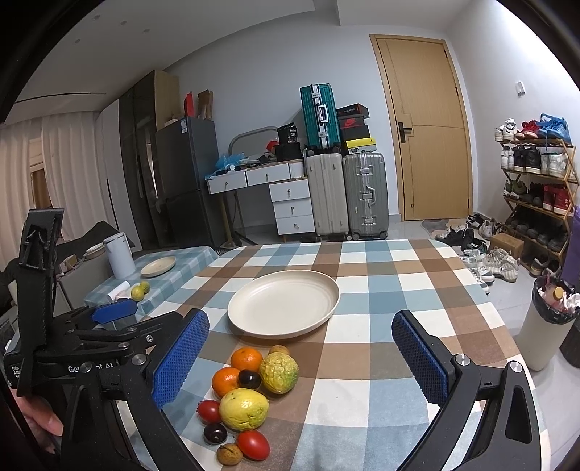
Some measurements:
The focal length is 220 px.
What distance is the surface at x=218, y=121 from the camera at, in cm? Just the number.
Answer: 245.3
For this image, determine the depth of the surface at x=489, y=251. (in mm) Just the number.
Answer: 1189
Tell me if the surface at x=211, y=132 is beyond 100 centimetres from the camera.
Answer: Yes.
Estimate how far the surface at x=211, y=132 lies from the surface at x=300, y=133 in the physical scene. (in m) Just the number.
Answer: 1.175
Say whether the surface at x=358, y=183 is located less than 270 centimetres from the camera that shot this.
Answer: Yes.
